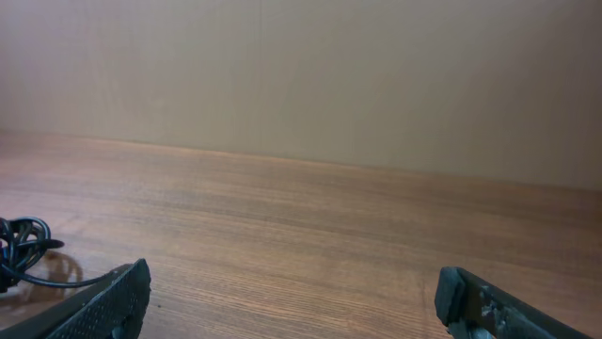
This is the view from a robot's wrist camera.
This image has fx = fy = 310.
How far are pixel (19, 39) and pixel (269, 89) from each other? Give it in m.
About 0.577 metres apart.
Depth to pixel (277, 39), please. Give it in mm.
Approximately 567 millimetres.
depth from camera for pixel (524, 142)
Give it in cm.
It's about 55.2 centimetres away.
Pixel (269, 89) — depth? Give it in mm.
I'd estimate 609 millimetres.
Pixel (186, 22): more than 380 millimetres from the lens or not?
Yep.
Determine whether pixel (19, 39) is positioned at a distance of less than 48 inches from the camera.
Yep.
